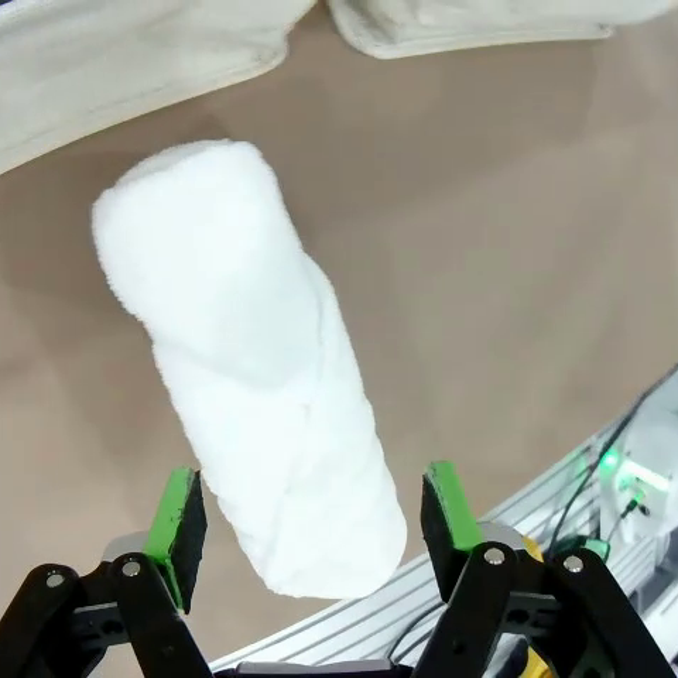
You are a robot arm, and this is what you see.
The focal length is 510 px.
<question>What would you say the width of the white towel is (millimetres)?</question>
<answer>Maybe 80 millimetres.</answer>
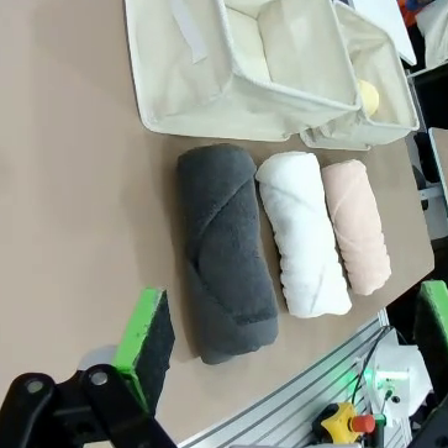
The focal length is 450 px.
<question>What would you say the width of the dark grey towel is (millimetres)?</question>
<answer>Maybe 78 millimetres.</answer>
